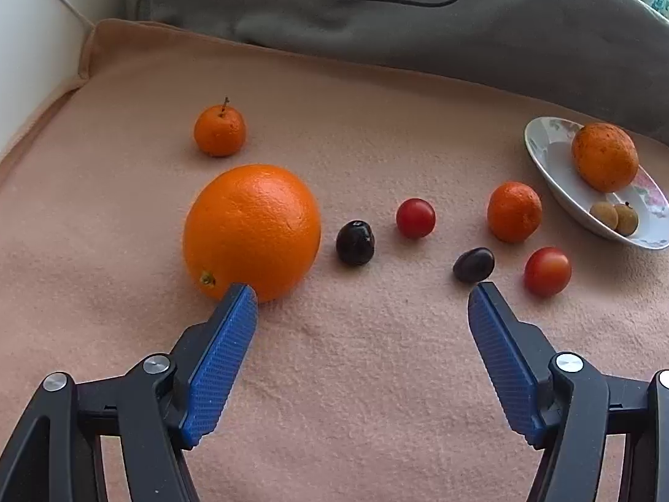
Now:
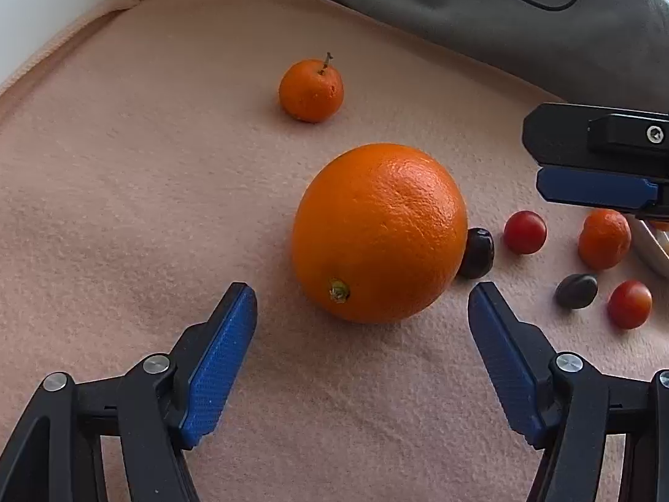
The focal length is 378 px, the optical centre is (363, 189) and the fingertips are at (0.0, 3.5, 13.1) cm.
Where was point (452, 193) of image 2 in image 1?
[295, 194]
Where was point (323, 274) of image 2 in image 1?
[195, 268]
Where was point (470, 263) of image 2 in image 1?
[356, 252]
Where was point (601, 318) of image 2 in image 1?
[517, 288]
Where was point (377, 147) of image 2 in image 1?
[235, 169]
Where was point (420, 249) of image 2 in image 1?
[252, 241]
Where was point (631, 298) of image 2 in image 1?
[545, 266]
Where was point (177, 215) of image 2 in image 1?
[117, 243]
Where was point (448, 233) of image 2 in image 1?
[278, 226]
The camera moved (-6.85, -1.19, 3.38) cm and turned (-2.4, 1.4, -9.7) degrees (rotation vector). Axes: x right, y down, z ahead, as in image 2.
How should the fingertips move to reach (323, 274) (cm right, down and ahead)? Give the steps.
Match in image 1: (195, 268)
Lens distortion: too large to triangulate
Depth ≈ 11.6 cm
Right of the camera = (x - centre x) × depth / focal length = (323 - 363) × 11.6 / 378 = -1.2 cm
Down from the camera = (y - centre y) × depth / focal length = (274 - 189) × 11.6 / 378 = 2.6 cm
Offset = (right, down, depth) - fingertips = (-1.2, 2.6, 11.6) - (0.0, 3.5, 13.1) = (-1.2, -0.9, -1.5) cm
Would closing now pinch that exact spot? maybe
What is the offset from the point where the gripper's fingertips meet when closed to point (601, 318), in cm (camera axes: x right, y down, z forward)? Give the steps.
Match in image 1: (517, 288)
Lens distortion: too large to triangulate
Depth ≈ 19.1 cm
Right of the camera ≈ 14.8 cm
Down from the camera ≈ 8.0 cm
Offset = (right, down, depth) - fingertips = (14.8, 8.0, 19.1) - (0.0, 3.5, 13.1) = (14.8, 4.5, 6.0) cm
Would closing now pinch that exact spot? no
